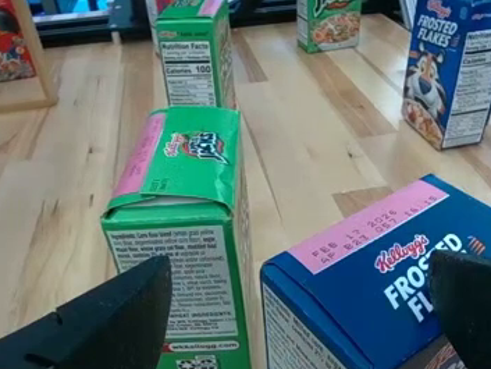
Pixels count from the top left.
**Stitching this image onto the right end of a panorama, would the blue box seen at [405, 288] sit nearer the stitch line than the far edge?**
No.

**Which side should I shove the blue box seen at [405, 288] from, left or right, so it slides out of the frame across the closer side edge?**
Left.

